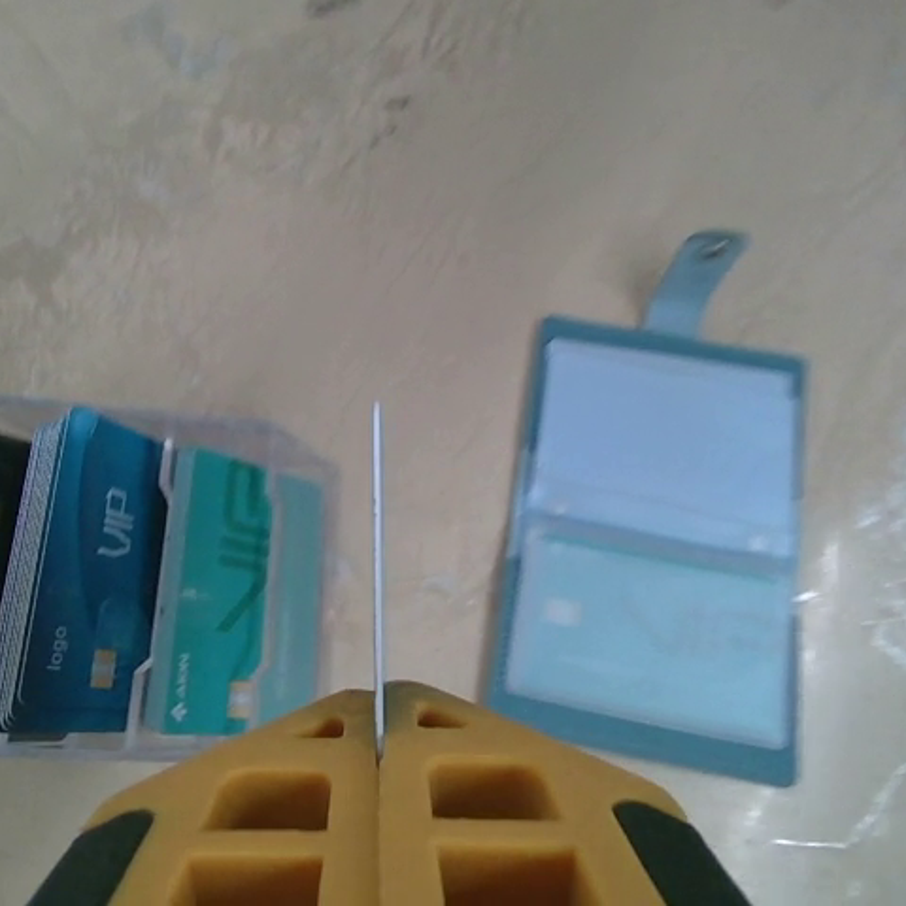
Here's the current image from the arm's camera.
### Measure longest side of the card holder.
6.7 inches

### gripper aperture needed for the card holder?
4.1 inches

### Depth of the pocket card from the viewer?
10.0 inches

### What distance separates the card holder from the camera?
11.2 inches

